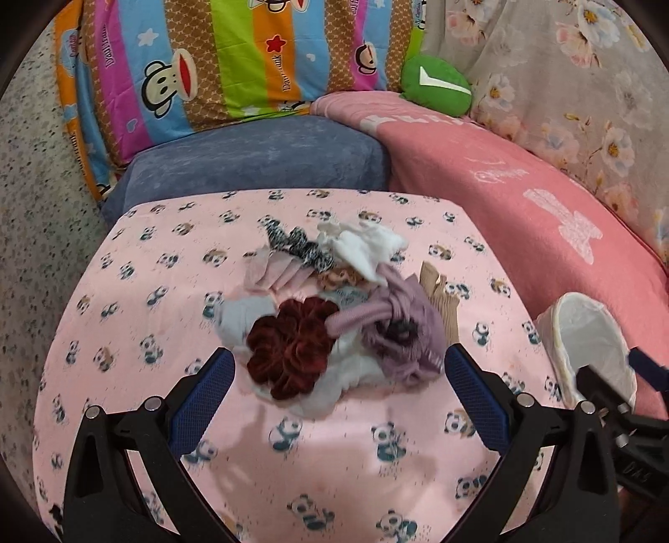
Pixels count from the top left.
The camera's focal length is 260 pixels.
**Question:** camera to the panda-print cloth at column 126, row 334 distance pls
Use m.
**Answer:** ~0.210 meters

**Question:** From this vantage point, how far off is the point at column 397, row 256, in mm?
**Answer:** ~326 millimeters

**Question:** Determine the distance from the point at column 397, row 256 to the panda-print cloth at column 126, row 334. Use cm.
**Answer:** ~34.9 centimeters

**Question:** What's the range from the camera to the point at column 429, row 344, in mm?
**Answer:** ~151 millimeters

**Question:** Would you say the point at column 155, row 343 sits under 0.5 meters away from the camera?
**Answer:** yes

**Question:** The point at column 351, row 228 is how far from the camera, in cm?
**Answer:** ~27.4 centimeters

